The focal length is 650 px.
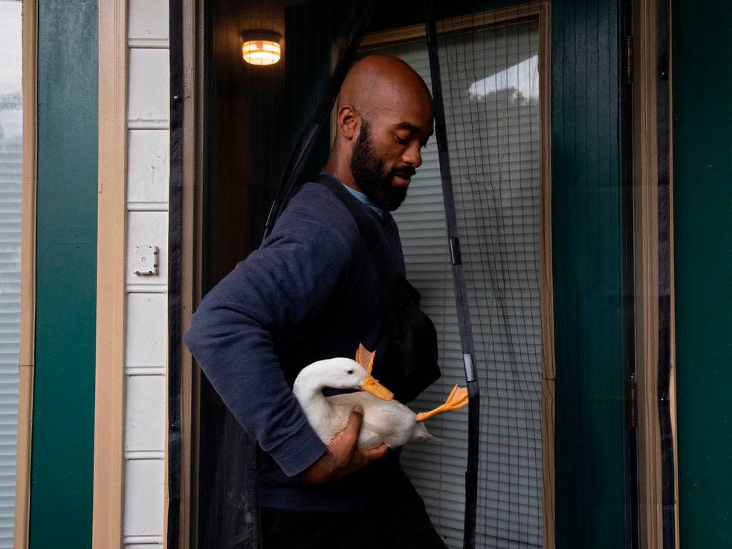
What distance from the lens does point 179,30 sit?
60.3 inches

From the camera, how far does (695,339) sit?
1806mm

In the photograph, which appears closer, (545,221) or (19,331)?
(545,221)

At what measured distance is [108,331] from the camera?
1.78 m

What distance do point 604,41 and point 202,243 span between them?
1.08m

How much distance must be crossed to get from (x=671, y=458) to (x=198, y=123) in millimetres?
1370

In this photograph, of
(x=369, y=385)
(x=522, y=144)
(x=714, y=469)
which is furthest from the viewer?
(x=714, y=469)

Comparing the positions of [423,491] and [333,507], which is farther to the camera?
[423,491]

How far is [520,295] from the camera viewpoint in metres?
1.45

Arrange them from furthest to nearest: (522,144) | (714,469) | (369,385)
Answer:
(714,469)
(522,144)
(369,385)

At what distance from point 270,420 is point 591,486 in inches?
32.9

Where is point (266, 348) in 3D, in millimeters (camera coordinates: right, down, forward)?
(-171, 128, 1122)

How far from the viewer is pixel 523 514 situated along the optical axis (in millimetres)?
1418

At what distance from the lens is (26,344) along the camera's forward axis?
6.15ft

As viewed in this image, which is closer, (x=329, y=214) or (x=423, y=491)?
(x=329, y=214)

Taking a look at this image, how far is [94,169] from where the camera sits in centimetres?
188

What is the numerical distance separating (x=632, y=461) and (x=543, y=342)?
0.38 m

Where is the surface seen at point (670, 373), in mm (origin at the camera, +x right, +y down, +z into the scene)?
(718, 233, 1516)

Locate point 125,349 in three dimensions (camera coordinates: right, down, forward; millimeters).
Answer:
(-643, 201, 1759)

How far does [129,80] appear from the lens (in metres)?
1.77

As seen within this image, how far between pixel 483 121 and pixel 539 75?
19 cm

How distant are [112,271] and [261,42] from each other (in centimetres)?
72

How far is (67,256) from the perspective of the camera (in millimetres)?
1885
